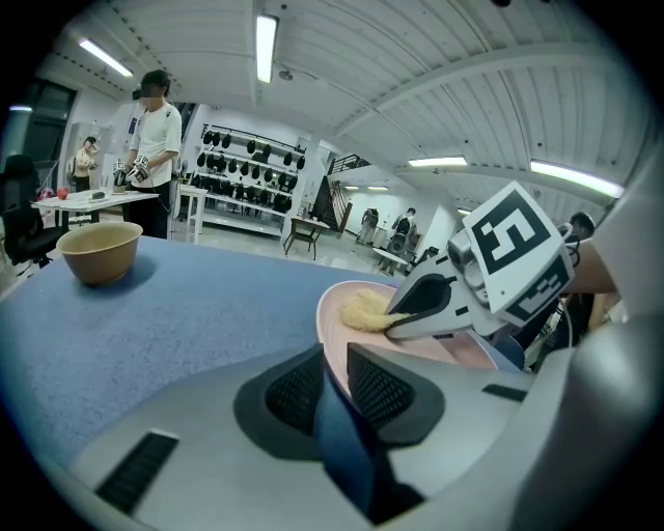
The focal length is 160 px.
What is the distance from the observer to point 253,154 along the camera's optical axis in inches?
93.72

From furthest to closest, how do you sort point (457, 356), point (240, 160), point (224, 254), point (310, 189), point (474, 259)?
1. point (310, 189)
2. point (240, 160)
3. point (224, 254)
4. point (457, 356)
5. point (474, 259)

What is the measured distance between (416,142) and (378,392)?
368.7 centimetres

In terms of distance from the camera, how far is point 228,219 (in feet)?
9.180

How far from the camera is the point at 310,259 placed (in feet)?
9.242

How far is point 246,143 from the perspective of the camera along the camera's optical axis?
88.69 inches

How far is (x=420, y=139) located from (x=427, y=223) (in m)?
2.298

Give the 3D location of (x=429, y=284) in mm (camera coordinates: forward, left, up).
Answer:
(170, -116, -23)

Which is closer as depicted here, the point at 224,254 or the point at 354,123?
the point at 224,254

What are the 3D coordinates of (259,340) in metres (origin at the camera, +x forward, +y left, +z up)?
(0.132, 0.068, -0.071)

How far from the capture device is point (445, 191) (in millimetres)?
3574

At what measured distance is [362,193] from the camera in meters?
5.042

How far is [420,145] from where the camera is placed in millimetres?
2376

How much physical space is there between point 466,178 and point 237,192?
4760mm

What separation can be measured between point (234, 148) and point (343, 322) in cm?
354.1

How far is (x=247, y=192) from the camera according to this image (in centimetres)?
265.1

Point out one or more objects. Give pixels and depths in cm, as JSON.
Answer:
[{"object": "sponge", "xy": [362, 310], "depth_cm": 18.9}]
